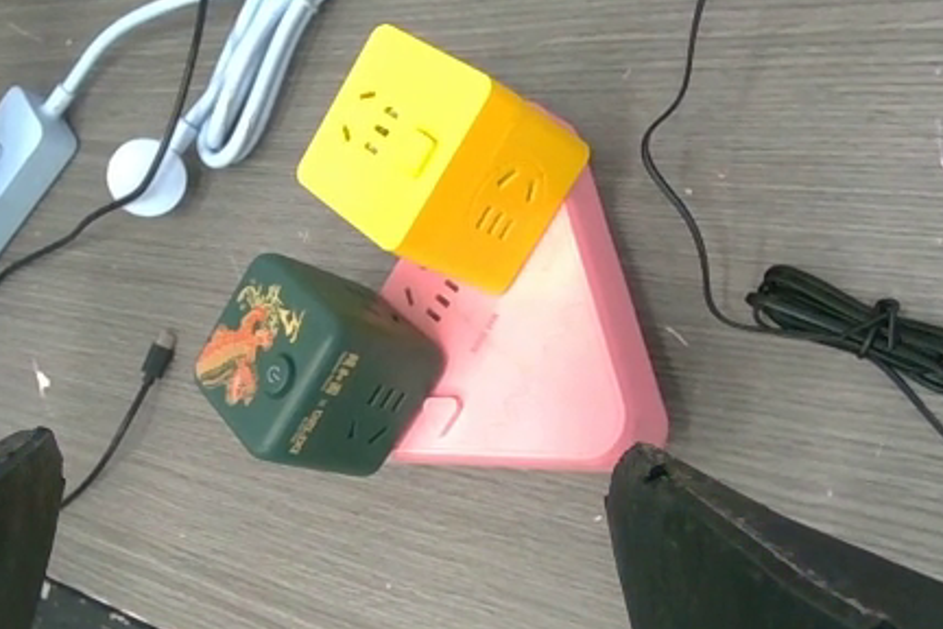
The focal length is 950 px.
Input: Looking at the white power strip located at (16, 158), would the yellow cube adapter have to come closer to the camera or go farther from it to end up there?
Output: farther
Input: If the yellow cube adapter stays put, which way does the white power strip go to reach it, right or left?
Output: right
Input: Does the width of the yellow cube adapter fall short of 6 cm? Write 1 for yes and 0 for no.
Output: 0
